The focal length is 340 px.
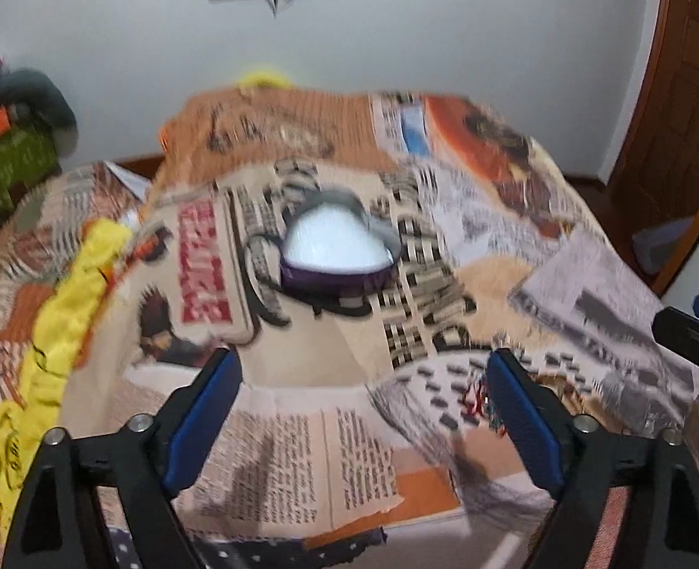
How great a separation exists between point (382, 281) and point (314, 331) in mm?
73

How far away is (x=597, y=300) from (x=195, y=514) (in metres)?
0.395

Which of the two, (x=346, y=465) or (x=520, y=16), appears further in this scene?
(x=520, y=16)

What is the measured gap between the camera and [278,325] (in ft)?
0.808

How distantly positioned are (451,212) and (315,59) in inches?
44.27

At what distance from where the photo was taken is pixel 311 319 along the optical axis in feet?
0.841

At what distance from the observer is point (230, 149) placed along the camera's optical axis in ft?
1.508

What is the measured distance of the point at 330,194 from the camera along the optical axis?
310 mm

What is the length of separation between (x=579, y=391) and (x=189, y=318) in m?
0.269

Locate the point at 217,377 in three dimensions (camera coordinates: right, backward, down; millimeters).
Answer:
(-40, -95, 28)

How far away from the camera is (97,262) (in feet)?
1.240

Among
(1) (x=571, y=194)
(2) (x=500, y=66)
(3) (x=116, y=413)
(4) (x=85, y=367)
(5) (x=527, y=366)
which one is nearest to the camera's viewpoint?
(3) (x=116, y=413)

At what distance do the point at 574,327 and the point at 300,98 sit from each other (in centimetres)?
66.6

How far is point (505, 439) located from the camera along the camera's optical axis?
15.6cm

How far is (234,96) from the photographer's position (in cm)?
57.3

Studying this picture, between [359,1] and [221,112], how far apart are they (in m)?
0.953

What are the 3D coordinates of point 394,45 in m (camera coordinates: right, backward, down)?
(0.174, -1.133, -0.962)

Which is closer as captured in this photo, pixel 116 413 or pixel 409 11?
pixel 116 413

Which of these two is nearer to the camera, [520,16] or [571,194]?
[571,194]

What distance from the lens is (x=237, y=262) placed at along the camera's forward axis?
0.285m

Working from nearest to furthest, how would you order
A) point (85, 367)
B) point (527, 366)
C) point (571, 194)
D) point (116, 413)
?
point (116, 413), point (527, 366), point (85, 367), point (571, 194)

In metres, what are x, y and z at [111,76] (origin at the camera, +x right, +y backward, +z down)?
(-1.007, -0.962, -0.833)

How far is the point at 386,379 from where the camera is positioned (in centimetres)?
20.7
